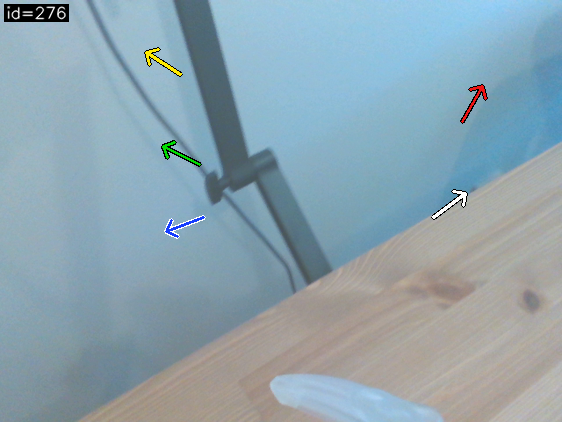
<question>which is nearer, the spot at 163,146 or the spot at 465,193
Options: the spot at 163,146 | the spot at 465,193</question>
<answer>the spot at 163,146</answer>
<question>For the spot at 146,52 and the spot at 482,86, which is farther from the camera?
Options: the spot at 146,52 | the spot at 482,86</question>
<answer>the spot at 482,86</answer>
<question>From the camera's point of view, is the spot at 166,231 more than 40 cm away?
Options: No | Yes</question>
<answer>Yes</answer>
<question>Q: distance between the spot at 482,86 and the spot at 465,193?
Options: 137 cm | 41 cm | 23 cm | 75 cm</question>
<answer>23 cm</answer>
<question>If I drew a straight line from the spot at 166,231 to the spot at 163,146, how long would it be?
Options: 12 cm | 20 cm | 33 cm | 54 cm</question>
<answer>12 cm</answer>
